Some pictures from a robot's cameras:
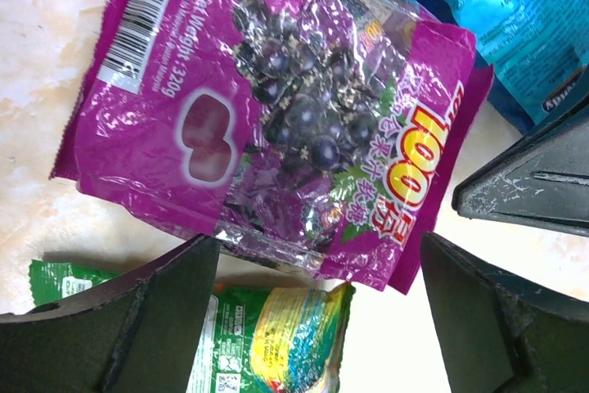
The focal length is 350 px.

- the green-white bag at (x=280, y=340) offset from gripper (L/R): Left by 0.7 in.
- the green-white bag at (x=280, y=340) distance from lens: 7.1 in.
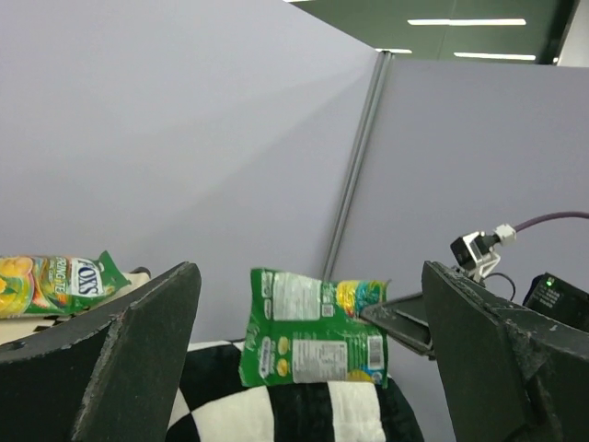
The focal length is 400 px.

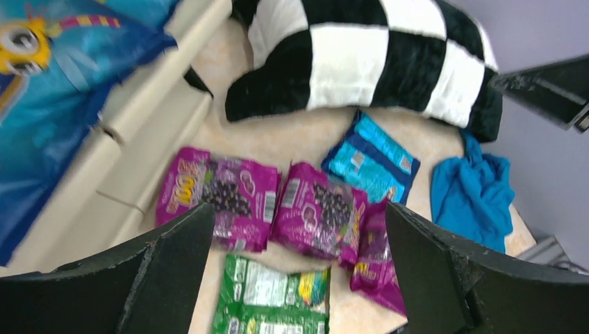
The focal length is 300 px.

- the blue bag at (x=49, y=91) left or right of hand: Left.
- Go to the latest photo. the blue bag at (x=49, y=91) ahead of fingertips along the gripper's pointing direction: 3.4 in.
